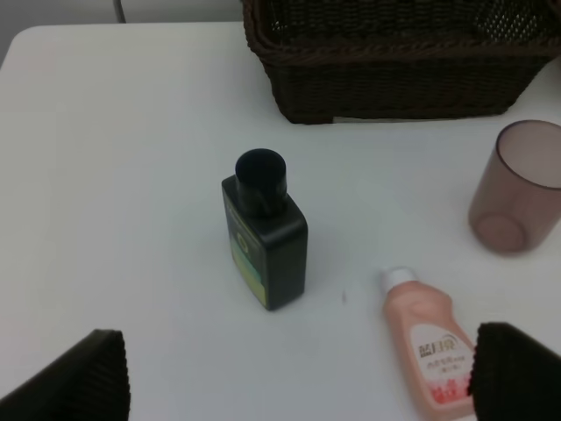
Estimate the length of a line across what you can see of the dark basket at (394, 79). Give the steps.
True size ~ 26.1 cm
Opposite edges: (260, 62), (550, 62)
Apparent size = 550 - 260 = 290 px
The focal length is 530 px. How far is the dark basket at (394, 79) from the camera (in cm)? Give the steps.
Depth = focal length * true size / apparent size = 530 * 26.1 / 290 = 47.7 cm
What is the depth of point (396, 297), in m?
0.406
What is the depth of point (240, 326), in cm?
42.4
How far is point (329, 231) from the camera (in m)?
0.478
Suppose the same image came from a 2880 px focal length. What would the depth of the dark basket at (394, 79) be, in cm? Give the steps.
Depth = focal length * true size / apparent size = 2880 * 26.1 / 290 = 259.2 cm
